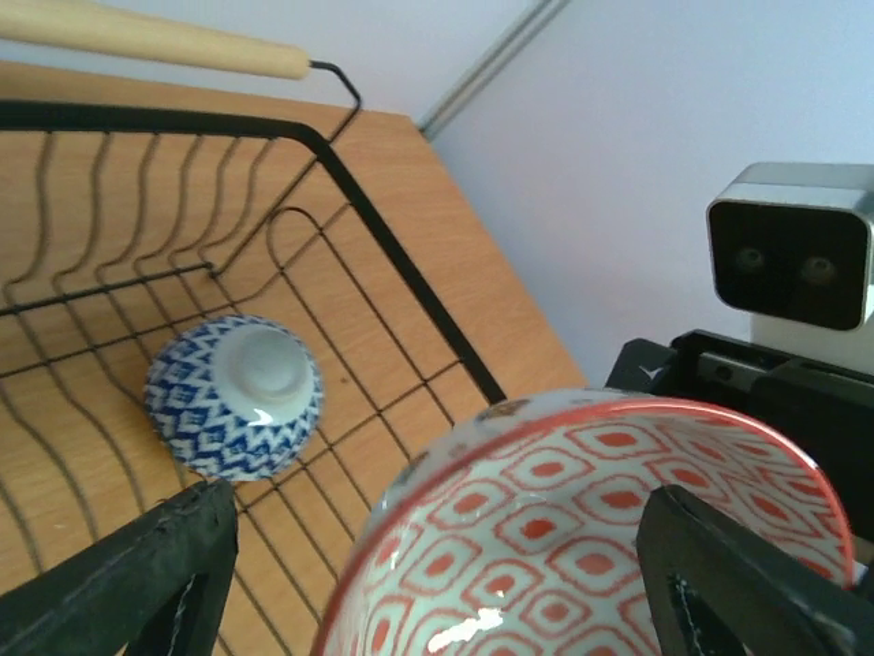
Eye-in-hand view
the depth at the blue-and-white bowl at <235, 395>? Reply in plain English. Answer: I'd estimate 31.7 cm.
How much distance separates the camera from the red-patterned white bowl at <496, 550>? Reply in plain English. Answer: Approximately 15.0 cm.
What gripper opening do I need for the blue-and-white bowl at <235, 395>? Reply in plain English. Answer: Around 10.2 cm across.
